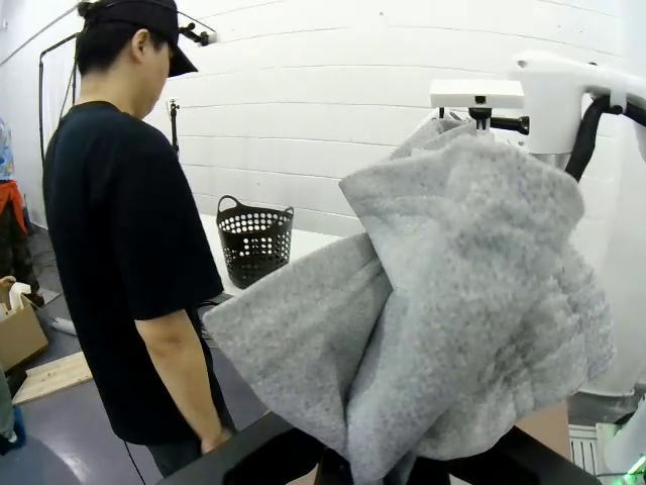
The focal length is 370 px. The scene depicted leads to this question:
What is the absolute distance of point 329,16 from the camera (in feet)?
5.122

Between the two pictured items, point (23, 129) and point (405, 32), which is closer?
point (405, 32)

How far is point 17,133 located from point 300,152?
12.199 ft

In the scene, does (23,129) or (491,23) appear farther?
(23,129)

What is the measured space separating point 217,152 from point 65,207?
1731mm

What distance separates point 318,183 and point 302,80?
544mm

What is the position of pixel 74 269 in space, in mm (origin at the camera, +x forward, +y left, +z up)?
(458, 372, -33)

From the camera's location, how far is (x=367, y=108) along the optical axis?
1.650 meters

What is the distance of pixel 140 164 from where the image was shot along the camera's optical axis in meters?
0.431

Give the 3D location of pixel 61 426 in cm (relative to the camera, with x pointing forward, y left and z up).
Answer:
(136.9, 135.0, -92.6)

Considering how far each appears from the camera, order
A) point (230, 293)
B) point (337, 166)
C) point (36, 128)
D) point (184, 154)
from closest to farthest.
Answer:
point (230, 293)
point (337, 166)
point (184, 154)
point (36, 128)

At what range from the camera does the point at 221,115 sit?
197.1 centimetres

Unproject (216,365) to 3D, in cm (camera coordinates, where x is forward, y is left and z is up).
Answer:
(197.0, 61.1, -67.8)

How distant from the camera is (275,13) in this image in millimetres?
1651

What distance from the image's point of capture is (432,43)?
4.727 feet

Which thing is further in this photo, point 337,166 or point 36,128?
point 36,128

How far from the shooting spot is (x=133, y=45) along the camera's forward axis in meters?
0.473

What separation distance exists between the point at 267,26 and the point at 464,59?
103.1cm

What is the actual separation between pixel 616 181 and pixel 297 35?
171.2cm

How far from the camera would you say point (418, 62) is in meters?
1.493

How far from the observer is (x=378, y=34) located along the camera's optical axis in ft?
4.970

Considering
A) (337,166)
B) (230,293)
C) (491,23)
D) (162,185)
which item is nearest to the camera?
(162,185)

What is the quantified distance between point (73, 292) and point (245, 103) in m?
1.653
